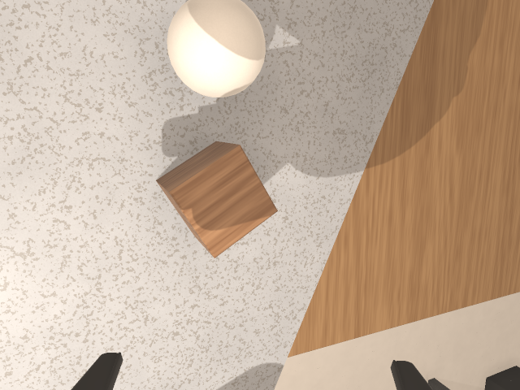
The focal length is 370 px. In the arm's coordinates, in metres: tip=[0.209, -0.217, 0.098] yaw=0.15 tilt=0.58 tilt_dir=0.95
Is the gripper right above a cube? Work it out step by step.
Cube: at (218, 196)
Going straight down, the gripper lands at: (173, 241)
Offset right in the picture ≈ 0.016 m
Offset up in the picture ≈ 0.039 m
Picture right, in the arm's axes = (cos(yaw), sin(yaw)) = (cos(0.15), sin(0.15)) = (0.989, 0.149)
Picture up, in the arm's axes = (-sin(yaw), cos(yaw)) = (-0.149, 0.989)
Move = offset right × picture right + offset up × picture up = 0.016 × (0.989, 0.149) + 0.039 × (-0.149, 0.989) = (0.010, 0.041) m
Goal = tip + move = (0.209, -0.217) + (0.010, 0.041) = (0.219, -0.176) m
Distance to move = √(0.010² + 0.041²) = 0.042 m
Lined up (within 0.02 m)? 0.042 ≥ 0.02, so no
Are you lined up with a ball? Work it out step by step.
Ball: at (216, 46)
Going straight down, the gripper lands at: (173, 241)
Offset right in the picture ≈ 0.013 m
Offset up in the picture ≈ 0.118 m
Picture right, in the arm's axes = (cos(yaw), sin(yaw)) = (cos(0.15), sin(0.15)) = (0.989, 0.149)
Picture up, in the arm's axes = (-sin(yaw), cos(yaw)) = (-0.149, 0.989)
Move = offset right × picture right + offset up × picture up = 0.013 × (0.989, 0.149) + 0.118 × (-0.149, 0.989) = (-0.005, 0.119) m
Goal = tip + move = (0.209, -0.217) + (-0.005, 0.119) = (0.204, -0.098) m
Distance to move = √((-0.005)² + 0.119²) = 0.119 m
Lined up (within 0.02 m)? 0.119 ≥ 0.02, so no
